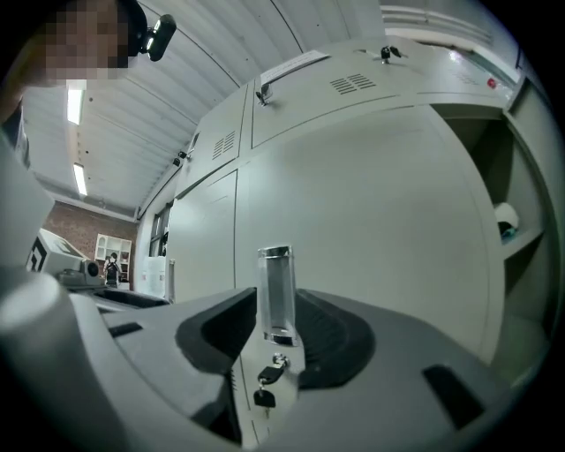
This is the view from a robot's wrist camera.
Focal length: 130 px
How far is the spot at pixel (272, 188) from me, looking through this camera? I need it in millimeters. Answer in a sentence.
Relative to the camera, the spot at pixel (272, 188) sits at a depth of 171 mm.

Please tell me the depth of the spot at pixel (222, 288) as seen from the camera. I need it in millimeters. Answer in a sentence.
The distance between the lens and the spot at pixel (222, 288) is 175 mm.

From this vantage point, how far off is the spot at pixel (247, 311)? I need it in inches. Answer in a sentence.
Looking through the camera, the spot at pixel (247, 311) is about 3.4 in away.

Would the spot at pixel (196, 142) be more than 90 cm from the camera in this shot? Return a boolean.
false

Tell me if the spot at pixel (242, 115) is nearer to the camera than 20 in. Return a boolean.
true

